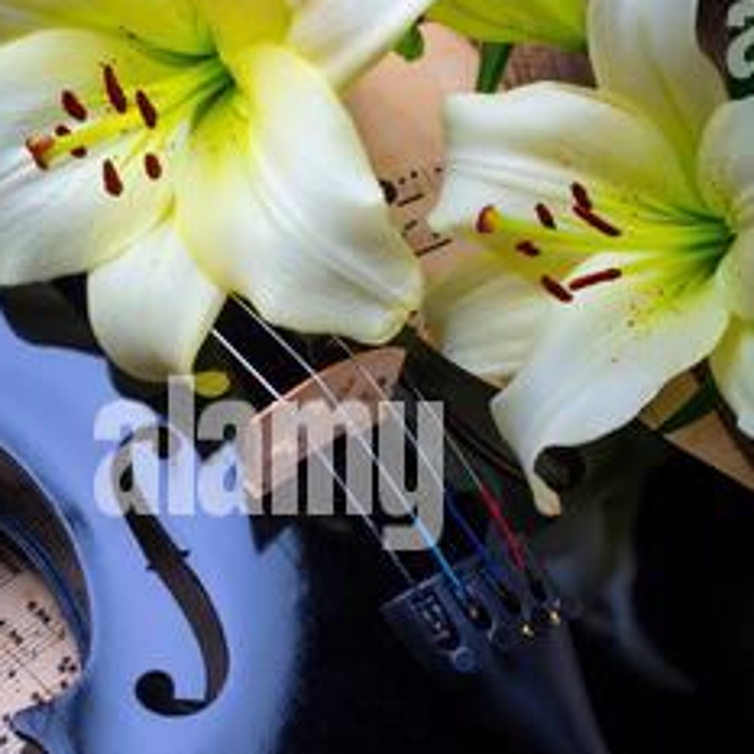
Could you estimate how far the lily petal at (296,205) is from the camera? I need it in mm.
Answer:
820 mm.
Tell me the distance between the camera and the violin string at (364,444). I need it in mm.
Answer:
890 mm.
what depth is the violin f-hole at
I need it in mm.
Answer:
885 mm.
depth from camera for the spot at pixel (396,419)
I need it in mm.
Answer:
894 mm.
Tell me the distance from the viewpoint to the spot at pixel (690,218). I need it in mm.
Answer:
829 mm.
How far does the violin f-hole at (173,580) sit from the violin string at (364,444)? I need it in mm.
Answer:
64 mm.
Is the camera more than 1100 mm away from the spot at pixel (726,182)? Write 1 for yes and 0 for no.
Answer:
0
